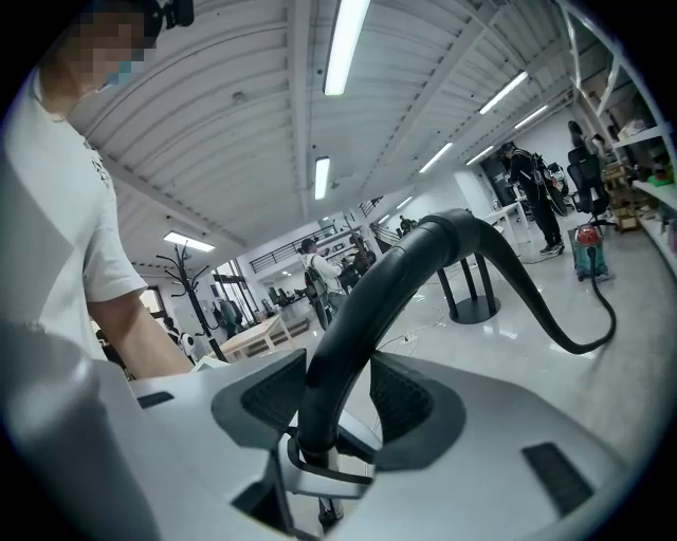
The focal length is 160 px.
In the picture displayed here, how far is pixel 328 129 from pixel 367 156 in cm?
133.3

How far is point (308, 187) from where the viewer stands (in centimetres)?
281.1

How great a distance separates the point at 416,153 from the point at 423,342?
14.250 feet

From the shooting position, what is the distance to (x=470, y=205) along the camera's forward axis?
13.689 feet

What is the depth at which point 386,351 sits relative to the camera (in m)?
1.587

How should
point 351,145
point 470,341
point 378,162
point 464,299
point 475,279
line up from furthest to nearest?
point 378,162, point 351,145, point 475,279, point 464,299, point 470,341

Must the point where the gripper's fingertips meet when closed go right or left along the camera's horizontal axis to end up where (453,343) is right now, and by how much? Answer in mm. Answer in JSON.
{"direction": "right", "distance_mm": 1031}

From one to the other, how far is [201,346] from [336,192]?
4.882m

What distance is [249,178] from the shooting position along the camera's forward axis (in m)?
2.041

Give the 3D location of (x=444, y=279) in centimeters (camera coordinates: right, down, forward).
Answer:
(109.5, 4.4, 145.7)

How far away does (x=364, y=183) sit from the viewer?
4014 mm

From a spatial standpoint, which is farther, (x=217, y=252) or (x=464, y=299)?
(x=217, y=252)

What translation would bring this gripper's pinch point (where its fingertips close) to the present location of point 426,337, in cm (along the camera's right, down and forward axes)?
(92.7, 59.0, 135.9)

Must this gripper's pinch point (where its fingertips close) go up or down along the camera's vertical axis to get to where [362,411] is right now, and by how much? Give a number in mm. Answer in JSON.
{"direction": "down", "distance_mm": 958}

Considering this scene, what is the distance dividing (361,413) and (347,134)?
134.36 inches

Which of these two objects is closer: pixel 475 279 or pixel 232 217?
pixel 475 279

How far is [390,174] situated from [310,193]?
8.351ft

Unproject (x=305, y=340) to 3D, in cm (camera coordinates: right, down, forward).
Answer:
(-66.1, 134.8, 312.2)

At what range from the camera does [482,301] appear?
1.416m

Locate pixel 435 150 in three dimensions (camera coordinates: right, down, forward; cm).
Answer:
(268.3, -342.8, 333.0)

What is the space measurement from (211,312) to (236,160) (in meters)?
3.835

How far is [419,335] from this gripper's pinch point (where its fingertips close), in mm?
1812

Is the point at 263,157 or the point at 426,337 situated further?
the point at 263,157

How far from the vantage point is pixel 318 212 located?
14.706 ft

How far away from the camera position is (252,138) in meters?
1.434

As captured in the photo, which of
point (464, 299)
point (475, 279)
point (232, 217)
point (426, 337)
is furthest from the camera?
point (232, 217)

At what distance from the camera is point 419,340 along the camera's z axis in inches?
58.37
